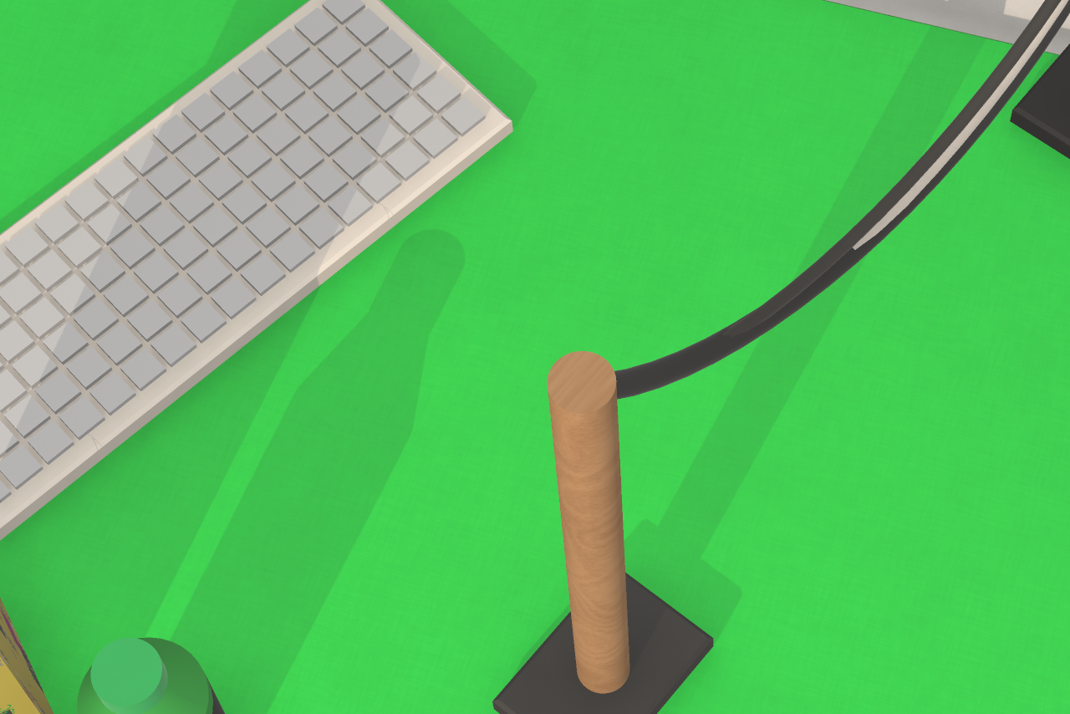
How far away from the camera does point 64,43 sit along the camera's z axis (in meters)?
1.33

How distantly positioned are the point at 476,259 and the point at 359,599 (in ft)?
0.62

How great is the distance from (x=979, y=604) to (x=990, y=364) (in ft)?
0.41

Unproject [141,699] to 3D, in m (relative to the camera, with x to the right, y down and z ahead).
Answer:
(-0.163, 0.142, 1.035)

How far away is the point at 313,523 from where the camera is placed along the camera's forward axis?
119.6 cm

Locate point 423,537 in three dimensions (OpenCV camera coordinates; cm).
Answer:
(-5.3, 8.6, 119.0)

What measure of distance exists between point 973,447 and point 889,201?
18.2 centimetres

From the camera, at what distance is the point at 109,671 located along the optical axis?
1.04 metres

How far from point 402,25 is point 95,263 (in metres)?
0.20

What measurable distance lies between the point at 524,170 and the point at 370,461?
17.8 centimetres

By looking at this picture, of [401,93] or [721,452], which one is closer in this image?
[721,452]

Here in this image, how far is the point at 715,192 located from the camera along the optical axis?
1267mm

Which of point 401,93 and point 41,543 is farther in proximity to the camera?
point 401,93

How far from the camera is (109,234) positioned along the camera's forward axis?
1.25 metres

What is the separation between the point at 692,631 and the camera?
114.6 centimetres

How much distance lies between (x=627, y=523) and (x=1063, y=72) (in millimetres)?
328

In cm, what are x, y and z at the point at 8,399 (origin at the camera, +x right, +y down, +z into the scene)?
(-25.6, 2.1, 121.5)

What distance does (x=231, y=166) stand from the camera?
4.172 feet

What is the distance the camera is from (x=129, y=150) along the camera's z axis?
127.6cm

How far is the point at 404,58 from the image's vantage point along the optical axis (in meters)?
1.30
